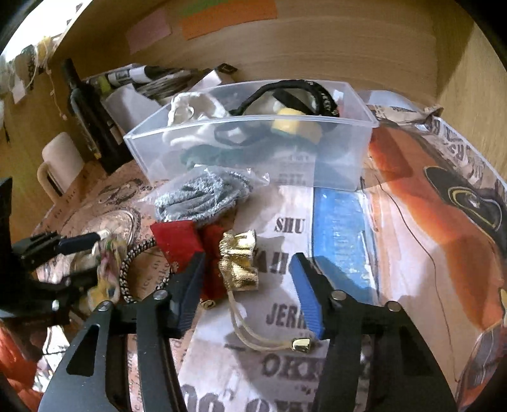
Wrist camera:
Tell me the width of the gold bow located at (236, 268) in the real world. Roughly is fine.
Roughly 21 millimetres

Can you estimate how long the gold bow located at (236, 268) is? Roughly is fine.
Roughly 36 millimetres

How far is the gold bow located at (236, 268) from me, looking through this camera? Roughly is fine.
Roughly 114 millimetres

